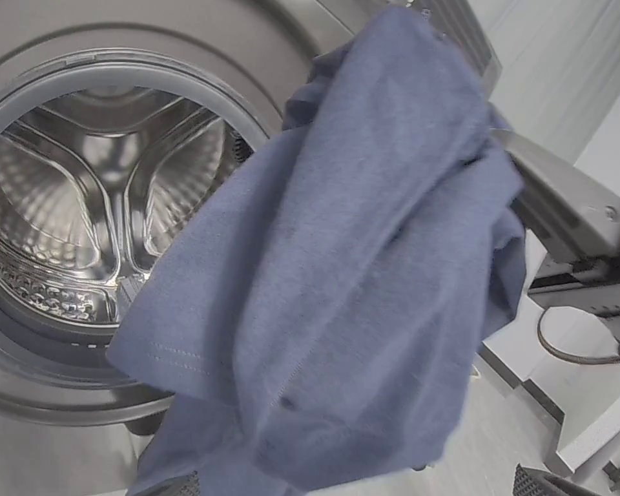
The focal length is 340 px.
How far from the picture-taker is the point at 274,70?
25.8 centimetres

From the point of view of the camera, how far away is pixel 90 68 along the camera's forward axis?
0.620 ft

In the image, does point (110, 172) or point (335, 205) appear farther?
point (110, 172)

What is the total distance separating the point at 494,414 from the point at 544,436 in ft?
1.759

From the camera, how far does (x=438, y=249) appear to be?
0.101 metres

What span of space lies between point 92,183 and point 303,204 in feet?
1.679

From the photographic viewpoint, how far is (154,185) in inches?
21.03

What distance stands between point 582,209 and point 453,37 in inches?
10.59

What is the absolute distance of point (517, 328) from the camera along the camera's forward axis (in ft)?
6.689

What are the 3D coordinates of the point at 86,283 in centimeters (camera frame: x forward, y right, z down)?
(54.3, -39.8, 4.9)

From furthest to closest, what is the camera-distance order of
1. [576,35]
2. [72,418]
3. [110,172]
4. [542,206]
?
[576,35] → [110,172] → [72,418] → [542,206]

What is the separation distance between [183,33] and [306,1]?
90mm

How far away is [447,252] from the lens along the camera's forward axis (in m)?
0.101

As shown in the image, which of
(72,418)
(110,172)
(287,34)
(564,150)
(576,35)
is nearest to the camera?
(287,34)

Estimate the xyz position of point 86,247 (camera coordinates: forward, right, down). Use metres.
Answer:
(0.528, -0.382, -0.012)

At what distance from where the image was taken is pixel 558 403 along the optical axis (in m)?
1.910

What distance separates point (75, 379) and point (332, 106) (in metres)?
0.365

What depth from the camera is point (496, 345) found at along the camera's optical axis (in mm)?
2131

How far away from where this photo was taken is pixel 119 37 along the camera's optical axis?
0.636 ft

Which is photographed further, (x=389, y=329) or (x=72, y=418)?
(x=72, y=418)

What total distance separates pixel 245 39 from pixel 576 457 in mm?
2039

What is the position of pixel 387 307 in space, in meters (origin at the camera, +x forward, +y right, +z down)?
(0.102, 0.024, 0.018)

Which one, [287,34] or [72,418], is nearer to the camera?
[287,34]
